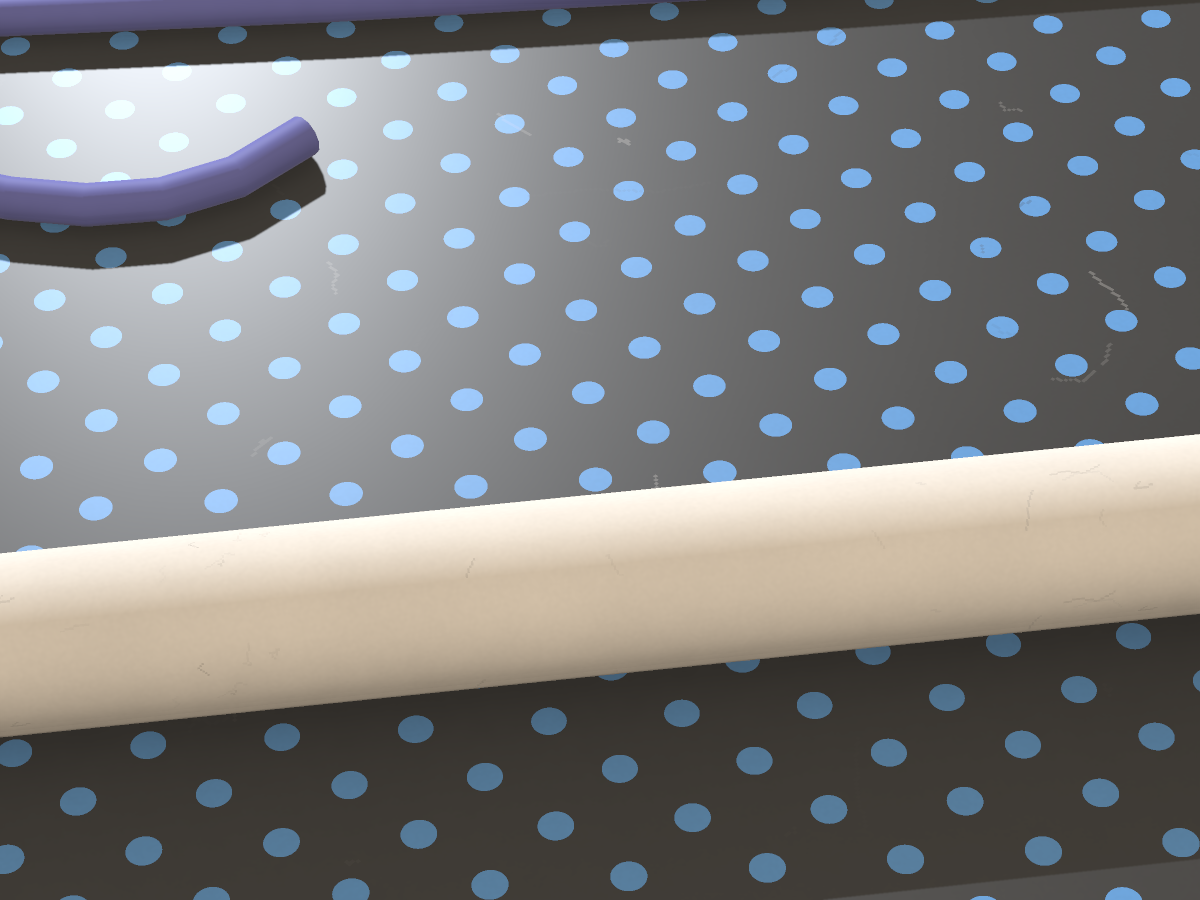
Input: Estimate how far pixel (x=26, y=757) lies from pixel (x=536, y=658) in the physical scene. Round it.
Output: 7 cm
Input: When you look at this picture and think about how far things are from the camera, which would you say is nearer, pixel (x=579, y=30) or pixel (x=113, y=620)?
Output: Pixel (x=113, y=620)
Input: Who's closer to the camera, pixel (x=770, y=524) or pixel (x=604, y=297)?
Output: Pixel (x=770, y=524)
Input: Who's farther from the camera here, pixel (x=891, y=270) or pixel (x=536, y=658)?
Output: Pixel (x=891, y=270)
